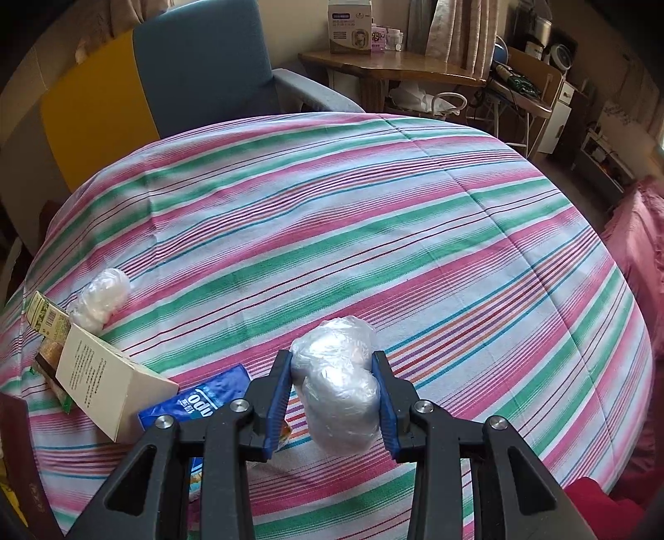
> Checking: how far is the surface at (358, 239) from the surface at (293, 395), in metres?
I get 0.132 m.
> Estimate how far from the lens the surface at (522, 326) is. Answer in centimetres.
Roughly 16.4 cm.
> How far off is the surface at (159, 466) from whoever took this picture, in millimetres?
About 44 mm from the camera.
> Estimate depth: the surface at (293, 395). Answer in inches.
Depth: 5.9 in.
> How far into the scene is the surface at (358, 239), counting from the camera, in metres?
Approximately 0.209 m.
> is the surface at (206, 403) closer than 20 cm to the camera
Yes
